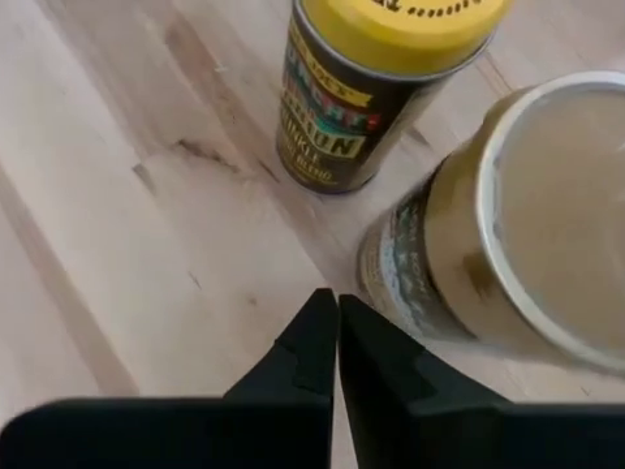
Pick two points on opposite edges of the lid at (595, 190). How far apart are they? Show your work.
Physical span ≈ 5.5 cm
Edges: (595, 72), (595, 364)
Apparent span = 364 − 72 = 292 px
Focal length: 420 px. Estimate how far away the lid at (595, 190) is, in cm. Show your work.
Depth = focal length × physical span / apparent span = 420 × 5.5 / 292 = 7.9 cm
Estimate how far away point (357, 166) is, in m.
0.153
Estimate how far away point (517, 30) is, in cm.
21.5
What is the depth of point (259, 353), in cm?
17.6
